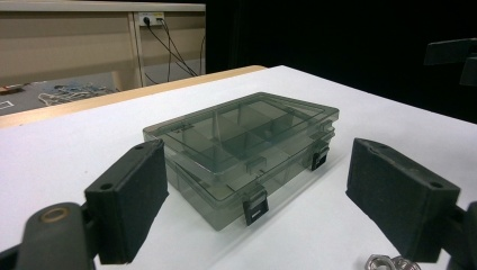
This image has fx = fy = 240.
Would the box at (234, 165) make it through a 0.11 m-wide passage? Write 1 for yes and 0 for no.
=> 0
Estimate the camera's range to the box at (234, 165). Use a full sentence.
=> From where the picture was taken, the box at (234, 165) is about 0.200 m away.
